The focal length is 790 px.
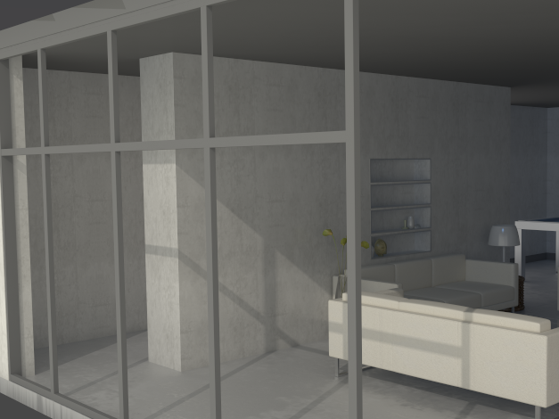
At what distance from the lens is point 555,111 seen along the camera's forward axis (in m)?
12.6

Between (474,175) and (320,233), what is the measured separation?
8.00ft

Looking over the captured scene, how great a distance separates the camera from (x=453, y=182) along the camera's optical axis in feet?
27.9

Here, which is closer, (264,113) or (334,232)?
(264,113)

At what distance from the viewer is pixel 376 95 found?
7.67m

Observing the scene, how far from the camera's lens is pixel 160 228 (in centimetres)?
644

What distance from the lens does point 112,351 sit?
278 inches

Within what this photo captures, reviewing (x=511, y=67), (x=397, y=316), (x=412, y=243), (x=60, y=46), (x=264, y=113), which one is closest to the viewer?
(x=397, y=316)

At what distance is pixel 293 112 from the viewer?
699cm

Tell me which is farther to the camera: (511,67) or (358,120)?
(511,67)

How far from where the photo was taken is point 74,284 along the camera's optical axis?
7.48 metres

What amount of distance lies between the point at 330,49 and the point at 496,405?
113 inches

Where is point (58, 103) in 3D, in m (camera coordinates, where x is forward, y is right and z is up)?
(7.33, -1.99, 0.95)

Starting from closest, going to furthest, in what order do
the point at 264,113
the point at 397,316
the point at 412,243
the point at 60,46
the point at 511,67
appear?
1. the point at 397,316
2. the point at 60,46
3. the point at 264,113
4. the point at 511,67
5. the point at 412,243

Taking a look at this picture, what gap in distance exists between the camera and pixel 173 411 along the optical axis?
17.4 ft

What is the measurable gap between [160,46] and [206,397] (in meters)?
2.56

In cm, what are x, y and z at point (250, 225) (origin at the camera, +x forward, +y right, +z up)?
(671, -25, -14)

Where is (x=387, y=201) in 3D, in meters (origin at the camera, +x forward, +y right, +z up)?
(8.14, 1.12, 0.08)

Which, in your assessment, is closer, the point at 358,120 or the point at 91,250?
the point at 358,120

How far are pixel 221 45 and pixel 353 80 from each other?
2774 millimetres

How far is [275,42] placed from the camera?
5.68 m

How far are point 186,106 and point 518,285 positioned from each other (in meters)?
4.30

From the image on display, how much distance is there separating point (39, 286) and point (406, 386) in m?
3.50
